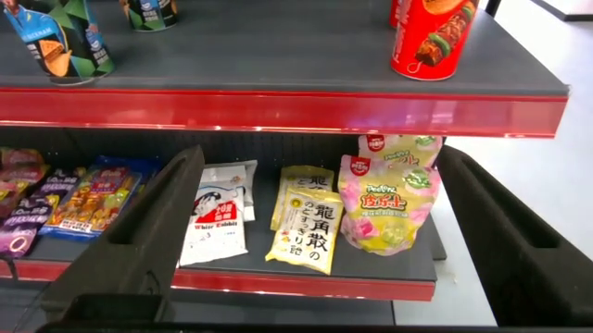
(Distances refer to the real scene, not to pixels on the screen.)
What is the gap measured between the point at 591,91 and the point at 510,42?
7.654 feet

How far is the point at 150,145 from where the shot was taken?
2.652 ft

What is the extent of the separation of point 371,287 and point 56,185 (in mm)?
819

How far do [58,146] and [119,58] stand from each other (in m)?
0.644

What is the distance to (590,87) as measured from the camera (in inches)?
78.36

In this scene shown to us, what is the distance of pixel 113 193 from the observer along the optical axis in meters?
0.741

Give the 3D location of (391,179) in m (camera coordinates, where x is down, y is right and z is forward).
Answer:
(0.024, 0.182, 0.564)

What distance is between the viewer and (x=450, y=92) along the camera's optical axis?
292 millimetres

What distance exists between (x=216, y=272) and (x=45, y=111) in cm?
42.6

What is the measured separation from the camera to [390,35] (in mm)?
390

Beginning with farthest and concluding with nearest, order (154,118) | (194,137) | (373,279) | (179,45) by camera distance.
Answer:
(194,137) → (373,279) → (179,45) → (154,118)

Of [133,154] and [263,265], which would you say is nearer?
[263,265]

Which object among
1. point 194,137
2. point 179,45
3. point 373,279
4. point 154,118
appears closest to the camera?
point 154,118

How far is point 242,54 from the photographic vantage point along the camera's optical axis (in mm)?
360

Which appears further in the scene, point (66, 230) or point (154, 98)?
point (66, 230)

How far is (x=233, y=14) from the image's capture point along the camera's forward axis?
18.65 inches

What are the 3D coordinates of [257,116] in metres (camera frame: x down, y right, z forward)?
(-0.050, -0.035, 0.299)

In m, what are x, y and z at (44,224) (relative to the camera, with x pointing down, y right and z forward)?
(0.130, -0.562, 0.692)

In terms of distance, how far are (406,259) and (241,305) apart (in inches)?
21.84

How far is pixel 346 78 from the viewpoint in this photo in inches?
11.80

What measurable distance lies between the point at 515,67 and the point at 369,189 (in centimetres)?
31.1

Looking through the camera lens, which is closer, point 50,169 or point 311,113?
point 311,113

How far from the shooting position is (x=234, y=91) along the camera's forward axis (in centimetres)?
29.8
